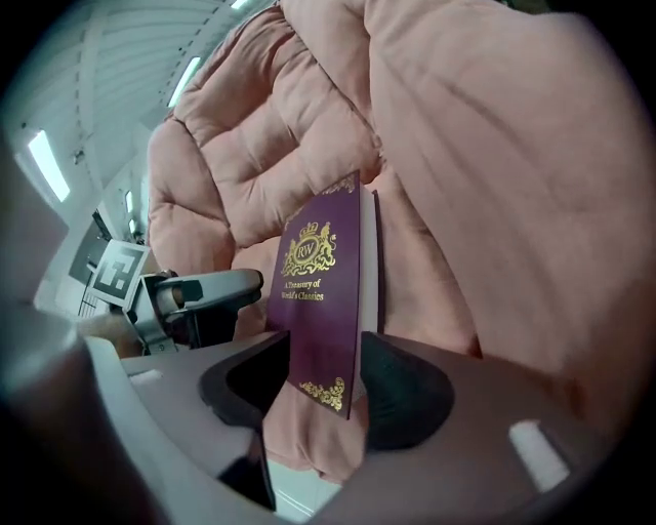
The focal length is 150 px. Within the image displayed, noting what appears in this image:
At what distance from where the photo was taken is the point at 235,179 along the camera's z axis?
28.8cm

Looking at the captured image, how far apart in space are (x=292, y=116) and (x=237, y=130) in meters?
0.136

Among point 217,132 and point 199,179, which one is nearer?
point 217,132

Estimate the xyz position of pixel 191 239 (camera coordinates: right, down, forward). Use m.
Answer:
(-0.290, -0.042, 0.273)

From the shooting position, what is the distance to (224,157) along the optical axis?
0.268 m

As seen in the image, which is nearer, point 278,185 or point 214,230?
point 278,185

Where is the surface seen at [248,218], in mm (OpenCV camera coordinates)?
(-161, -84, 303)

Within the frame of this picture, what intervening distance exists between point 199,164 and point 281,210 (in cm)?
26.5

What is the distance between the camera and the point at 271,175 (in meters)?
0.262

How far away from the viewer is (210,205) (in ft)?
1.018

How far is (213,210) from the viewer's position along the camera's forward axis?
0.317 metres

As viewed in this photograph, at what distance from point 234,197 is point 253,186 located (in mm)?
62

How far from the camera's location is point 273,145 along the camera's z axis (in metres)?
0.239

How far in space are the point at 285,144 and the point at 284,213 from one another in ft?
0.423

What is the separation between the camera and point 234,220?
1.057 ft

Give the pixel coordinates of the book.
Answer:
(322,287)

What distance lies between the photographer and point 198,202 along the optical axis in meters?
0.292
